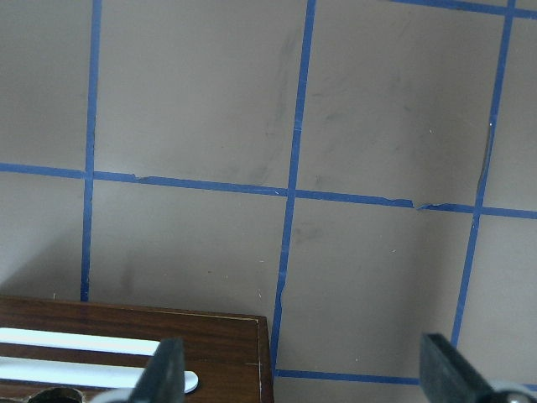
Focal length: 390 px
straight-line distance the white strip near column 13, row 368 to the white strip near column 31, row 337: 2.9 centimetres
